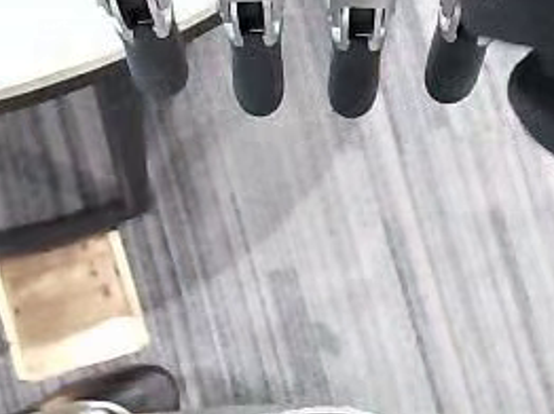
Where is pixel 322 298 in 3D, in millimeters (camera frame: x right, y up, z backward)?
(45, -89, -608)

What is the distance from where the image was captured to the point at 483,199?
0.65 meters

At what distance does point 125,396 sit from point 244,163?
237 millimetres

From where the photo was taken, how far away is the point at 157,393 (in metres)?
0.55

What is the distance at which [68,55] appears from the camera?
0.26 metres

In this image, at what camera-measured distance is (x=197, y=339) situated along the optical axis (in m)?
0.58

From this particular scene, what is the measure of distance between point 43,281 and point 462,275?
1.308 ft

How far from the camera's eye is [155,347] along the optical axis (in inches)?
22.67

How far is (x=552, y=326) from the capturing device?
64.1 cm

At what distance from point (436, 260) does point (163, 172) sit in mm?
280

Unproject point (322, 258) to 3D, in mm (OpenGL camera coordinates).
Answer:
(45, -51, -615)

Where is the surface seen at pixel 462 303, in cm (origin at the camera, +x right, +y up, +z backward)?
(18.8, -9.8, -62.9)

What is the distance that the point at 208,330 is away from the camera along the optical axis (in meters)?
0.59

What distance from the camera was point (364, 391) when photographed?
1.967ft

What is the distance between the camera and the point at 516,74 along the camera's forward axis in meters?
0.08
